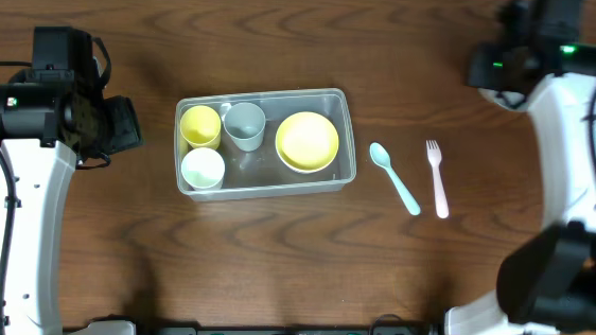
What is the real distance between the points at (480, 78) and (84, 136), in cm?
56.1
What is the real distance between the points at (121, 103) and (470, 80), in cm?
50.2
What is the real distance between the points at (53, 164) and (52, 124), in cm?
3.6
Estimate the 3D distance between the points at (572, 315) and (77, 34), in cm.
57.7
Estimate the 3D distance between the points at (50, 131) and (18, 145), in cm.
3.0
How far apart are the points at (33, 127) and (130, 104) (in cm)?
22.4
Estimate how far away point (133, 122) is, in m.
0.643
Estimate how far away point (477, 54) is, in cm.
71.1
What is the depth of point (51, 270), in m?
0.431
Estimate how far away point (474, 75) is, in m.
0.716
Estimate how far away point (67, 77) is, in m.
0.502
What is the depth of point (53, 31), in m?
0.504
